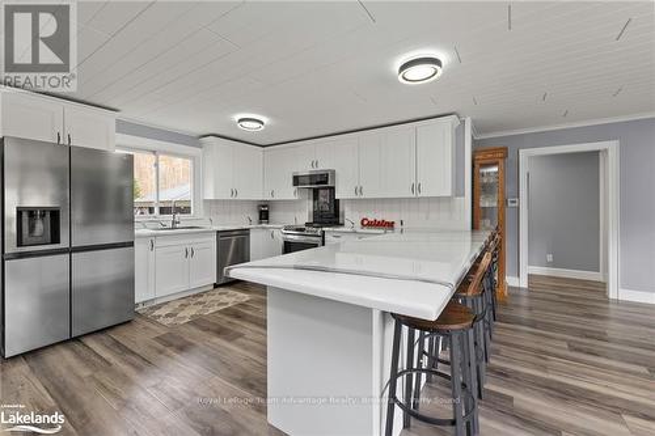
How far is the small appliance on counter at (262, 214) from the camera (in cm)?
577.3
